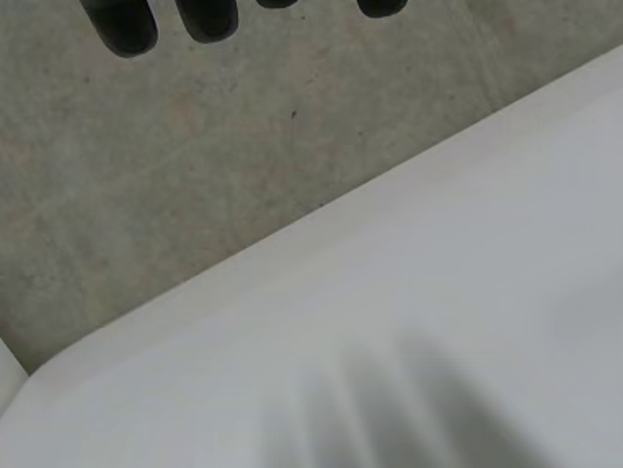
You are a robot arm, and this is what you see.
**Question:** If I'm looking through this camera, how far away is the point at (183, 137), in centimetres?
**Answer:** 66.1 cm or so.

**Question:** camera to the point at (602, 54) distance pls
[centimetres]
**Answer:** Close to 68.7 cm.

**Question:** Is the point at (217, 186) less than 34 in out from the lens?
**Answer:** Yep.

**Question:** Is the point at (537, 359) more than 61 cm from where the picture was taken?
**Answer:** Nope.

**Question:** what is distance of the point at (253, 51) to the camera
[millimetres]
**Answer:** Depth: 649 mm.

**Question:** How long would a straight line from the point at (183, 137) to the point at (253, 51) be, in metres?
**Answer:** The distance is about 0.112 m.

